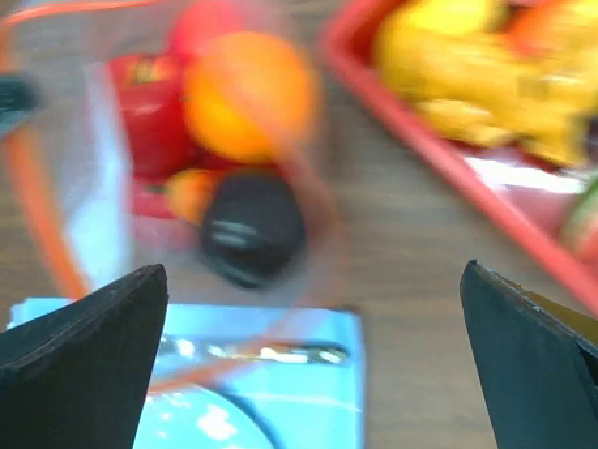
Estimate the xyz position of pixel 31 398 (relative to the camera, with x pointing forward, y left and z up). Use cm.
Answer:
(8.2, 4.2, -2.7)

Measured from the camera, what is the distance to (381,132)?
15.38 inches

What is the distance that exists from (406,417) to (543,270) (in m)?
0.15

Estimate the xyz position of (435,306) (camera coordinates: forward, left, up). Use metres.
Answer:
(0.381, -0.102, -0.061)

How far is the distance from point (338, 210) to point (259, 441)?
0.625 ft

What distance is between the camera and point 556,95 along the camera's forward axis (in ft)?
1.00

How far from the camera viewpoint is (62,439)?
3.61 inches

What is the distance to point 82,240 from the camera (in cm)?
21.9

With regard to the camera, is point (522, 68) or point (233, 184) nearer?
point (233, 184)

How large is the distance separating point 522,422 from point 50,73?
20.1cm

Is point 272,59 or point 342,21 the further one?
point 342,21

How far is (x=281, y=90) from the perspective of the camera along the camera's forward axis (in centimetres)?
27.2

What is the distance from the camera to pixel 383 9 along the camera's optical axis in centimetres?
32.9

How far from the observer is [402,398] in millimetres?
387

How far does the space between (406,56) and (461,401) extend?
0.25m

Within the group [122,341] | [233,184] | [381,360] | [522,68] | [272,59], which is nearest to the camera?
[122,341]

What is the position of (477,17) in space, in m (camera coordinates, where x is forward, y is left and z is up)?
(0.317, -0.113, 0.131)

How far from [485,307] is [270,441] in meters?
0.32

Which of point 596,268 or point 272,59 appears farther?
point 596,268

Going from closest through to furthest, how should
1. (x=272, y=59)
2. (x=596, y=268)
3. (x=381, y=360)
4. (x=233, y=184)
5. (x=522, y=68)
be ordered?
(x=233, y=184), (x=272, y=59), (x=522, y=68), (x=596, y=268), (x=381, y=360)

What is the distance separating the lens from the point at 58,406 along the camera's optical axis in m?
0.09

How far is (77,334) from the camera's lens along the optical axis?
97mm

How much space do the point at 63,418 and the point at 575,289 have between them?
28.0 centimetres
